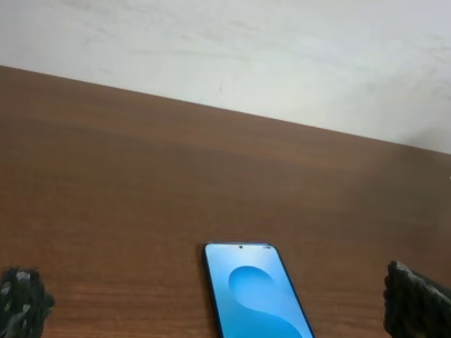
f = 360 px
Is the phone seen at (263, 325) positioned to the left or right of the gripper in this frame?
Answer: right
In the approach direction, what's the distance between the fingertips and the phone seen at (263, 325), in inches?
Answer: 4.9 inches
